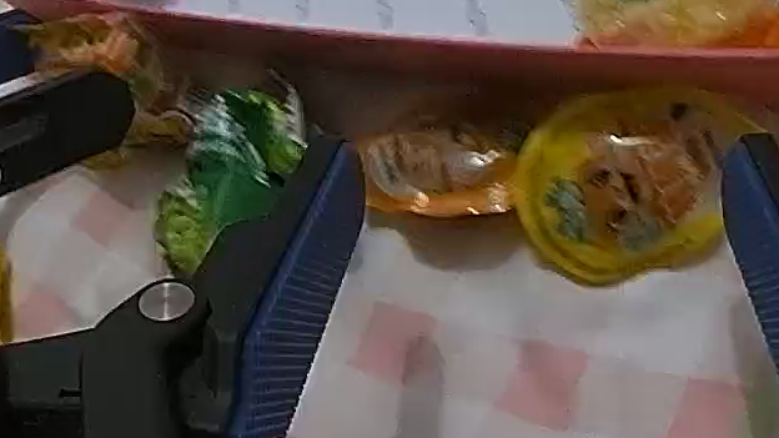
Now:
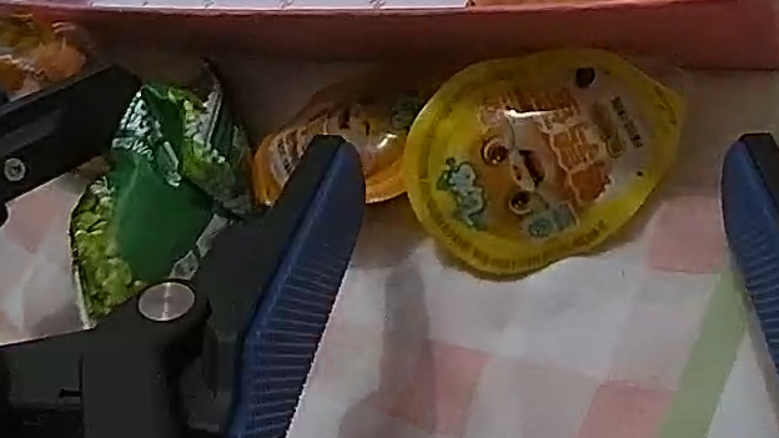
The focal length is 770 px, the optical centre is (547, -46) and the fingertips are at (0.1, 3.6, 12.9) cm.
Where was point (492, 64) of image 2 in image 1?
[598, 96]
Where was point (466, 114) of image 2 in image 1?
[573, 139]
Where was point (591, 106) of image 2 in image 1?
[684, 137]
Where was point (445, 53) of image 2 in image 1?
[540, 82]
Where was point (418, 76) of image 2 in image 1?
[520, 102]
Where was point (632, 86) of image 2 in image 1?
[722, 121]
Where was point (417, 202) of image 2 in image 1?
[526, 216]
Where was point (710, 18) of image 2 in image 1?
out of view
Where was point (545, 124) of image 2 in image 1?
[643, 151]
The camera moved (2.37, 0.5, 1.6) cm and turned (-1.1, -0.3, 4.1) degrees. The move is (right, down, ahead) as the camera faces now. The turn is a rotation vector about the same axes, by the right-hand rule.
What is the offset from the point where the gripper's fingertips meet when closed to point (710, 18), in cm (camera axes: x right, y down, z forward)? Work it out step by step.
Same point in image 1: out of view, so can't triangulate
Estimated depth ≈ 11.4 cm
Right of the camera = (x - centre x) * depth / focal length = (710 - 547) * 11.4 / 770 = 2.4 cm
Down from the camera = (y - centre y) * depth / focal length = (18 - (-46)) * 11.4 / 770 = 0.9 cm
From the fingertips = (right, down, depth) - fingertips = (2.4, 0.9, 11.4) - (0.1, 3.6, 12.9) = (2.3, -2.7, -1.5) cm
Would closing now pinch that exact spot? no
